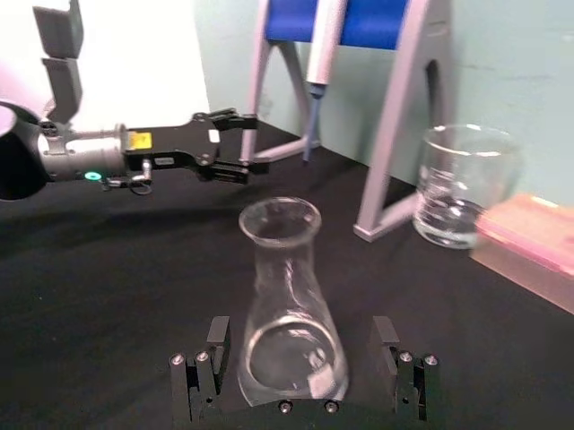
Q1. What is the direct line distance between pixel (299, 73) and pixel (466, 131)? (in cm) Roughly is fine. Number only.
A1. 30

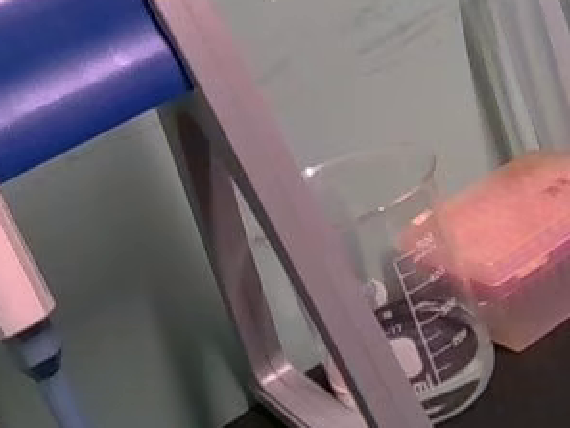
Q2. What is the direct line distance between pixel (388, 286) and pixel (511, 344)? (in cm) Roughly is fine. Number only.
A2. 9

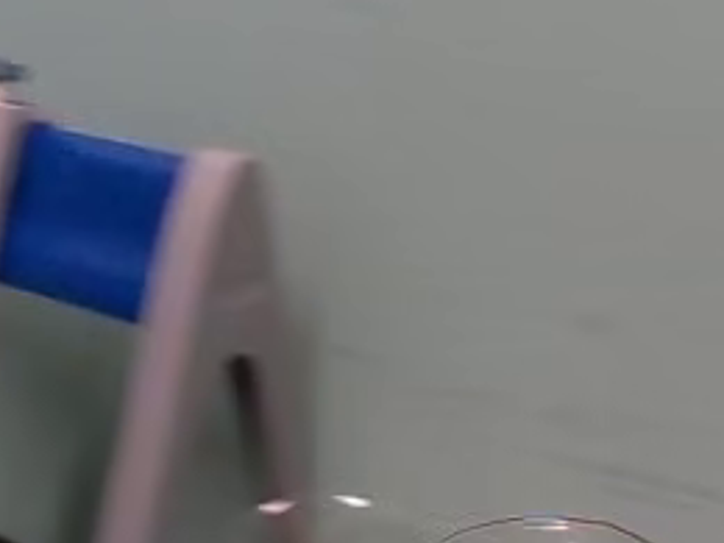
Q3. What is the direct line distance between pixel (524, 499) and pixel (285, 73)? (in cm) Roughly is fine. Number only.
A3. 22

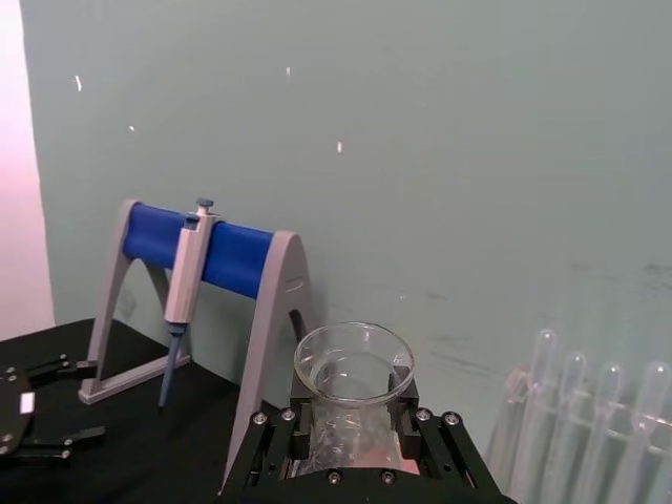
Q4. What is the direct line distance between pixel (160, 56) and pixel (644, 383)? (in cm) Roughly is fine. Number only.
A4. 70

